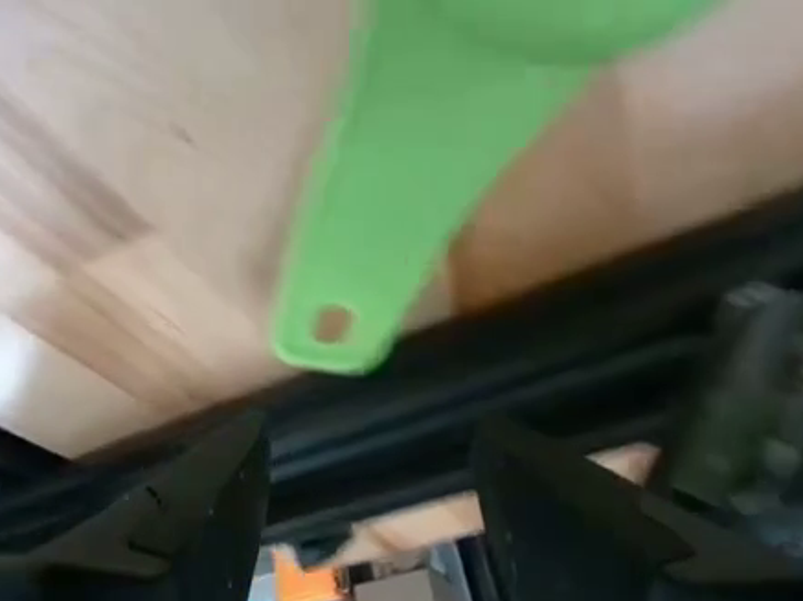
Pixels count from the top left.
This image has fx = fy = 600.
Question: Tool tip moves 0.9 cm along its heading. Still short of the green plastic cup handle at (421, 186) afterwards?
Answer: yes

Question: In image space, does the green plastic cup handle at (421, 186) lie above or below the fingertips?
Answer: above

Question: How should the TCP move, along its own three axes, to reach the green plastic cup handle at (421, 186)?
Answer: right 1.0 cm, up 4.1 cm, forward 2.1 cm

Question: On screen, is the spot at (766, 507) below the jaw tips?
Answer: yes

